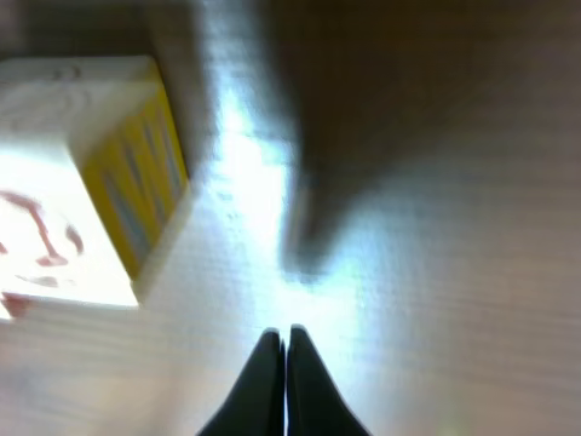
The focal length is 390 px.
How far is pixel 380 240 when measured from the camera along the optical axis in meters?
0.089

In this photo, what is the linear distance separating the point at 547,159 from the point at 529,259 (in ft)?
0.085

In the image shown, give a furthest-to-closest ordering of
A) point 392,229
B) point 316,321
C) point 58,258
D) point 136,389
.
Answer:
point 136,389, point 316,321, point 392,229, point 58,258

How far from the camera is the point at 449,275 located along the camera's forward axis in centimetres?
9.3

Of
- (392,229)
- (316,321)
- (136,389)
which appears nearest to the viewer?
(392,229)

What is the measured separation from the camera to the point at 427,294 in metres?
0.098

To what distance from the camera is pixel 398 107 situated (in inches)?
2.71

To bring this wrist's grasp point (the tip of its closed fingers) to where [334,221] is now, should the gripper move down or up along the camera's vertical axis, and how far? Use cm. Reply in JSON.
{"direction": "up", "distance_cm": 3.4}

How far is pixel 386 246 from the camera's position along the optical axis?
0.090 meters

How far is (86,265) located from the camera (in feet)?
0.201

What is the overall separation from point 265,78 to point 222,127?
0.044 feet

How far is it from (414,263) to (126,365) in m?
0.114

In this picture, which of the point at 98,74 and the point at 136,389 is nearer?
the point at 98,74

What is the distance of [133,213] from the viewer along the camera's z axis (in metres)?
0.064

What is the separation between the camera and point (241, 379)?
7.0cm

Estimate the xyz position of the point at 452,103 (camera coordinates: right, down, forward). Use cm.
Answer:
(2.7, -1.9, 6.7)

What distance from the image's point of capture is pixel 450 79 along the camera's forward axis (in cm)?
6.5

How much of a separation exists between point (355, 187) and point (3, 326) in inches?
5.57

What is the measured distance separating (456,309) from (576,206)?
0.037 metres

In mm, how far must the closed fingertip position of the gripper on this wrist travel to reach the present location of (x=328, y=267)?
26

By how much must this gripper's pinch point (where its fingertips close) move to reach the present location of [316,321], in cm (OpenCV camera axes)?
(1.1, -0.5, 1.7)

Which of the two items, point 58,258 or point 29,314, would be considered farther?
point 29,314

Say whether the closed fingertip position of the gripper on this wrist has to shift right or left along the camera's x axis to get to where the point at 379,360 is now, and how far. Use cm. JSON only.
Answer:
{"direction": "right", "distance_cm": 3.0}

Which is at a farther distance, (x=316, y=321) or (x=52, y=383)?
(x=52, y=383)

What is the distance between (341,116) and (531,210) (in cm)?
4.2

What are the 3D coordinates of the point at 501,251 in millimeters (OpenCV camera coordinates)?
(46, 7, 86)

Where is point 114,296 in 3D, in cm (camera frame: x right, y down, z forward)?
(-3.0, 1.3, 6.5)
